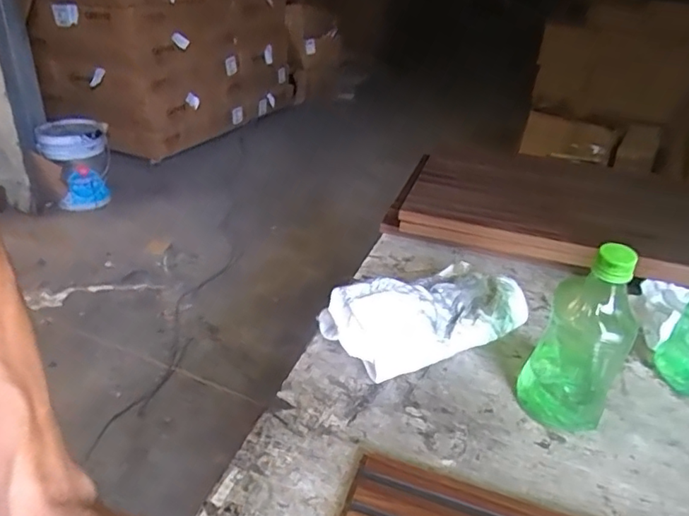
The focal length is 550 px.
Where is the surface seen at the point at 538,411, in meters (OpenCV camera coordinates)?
(0.191, 0.151, 0.542)

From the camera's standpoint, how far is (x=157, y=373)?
1677mm

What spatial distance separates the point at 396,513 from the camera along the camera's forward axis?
42.4 centimetres

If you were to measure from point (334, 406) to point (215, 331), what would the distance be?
4.477 feet

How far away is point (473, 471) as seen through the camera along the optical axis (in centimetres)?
48.2

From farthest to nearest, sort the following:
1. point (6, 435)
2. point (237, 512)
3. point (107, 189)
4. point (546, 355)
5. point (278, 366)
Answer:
point (107, 189) → point (278, 366) → point (546, 355) → point (237, 512) → point (6, 435)

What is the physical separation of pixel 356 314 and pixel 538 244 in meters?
0.322

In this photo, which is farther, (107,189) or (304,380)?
(107,189)

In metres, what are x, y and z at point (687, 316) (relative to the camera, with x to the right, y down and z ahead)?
(0.358, 0.061, 0.578)

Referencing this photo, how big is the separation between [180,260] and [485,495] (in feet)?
6.409

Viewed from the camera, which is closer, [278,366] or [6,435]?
[6,435]

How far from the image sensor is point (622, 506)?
1.508ft

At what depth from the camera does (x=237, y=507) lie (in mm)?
434

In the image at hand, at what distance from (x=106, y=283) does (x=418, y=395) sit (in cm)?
184.5

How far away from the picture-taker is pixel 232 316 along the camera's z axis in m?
1.899

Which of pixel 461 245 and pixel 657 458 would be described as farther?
pixel 461 245

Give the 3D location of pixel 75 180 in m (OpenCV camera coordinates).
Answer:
(-1.237, -0.357, 2.508)

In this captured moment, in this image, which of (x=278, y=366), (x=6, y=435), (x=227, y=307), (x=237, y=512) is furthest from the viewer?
(x=227, y=307)

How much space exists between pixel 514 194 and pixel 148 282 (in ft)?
5.271

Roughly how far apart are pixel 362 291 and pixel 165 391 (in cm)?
121.9

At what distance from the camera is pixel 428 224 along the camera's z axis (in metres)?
0.797

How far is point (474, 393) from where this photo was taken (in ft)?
1.845

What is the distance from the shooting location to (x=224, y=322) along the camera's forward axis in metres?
1.858
